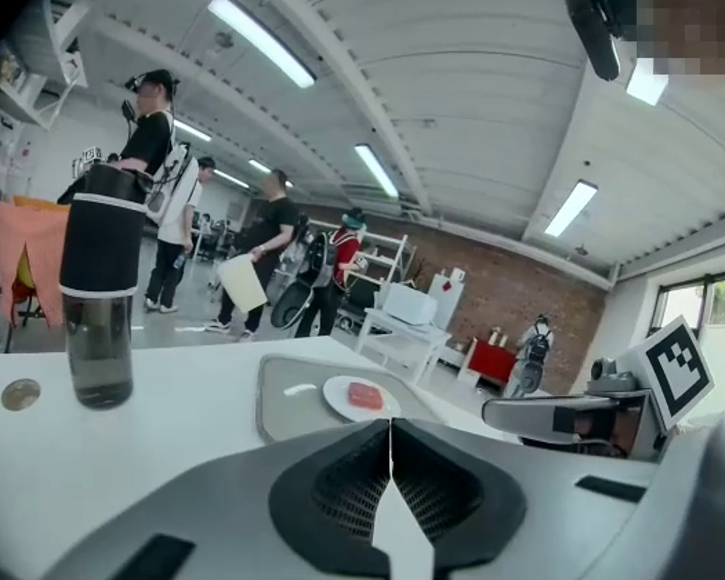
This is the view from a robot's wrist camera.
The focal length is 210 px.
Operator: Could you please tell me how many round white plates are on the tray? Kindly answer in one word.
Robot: One
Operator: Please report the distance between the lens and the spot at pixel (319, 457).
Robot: around 7 cm
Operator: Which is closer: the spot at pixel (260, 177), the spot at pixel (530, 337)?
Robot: the spot at pixel (530, 337)
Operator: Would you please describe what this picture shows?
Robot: A gripper is held over a white table with a tray, a plate and a dark bottle, while several people stand or walk about in a large, bright room behind it.
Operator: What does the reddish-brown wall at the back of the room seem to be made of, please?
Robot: It seems to be made of brick.
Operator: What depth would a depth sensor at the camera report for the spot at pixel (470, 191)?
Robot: around 286 cm
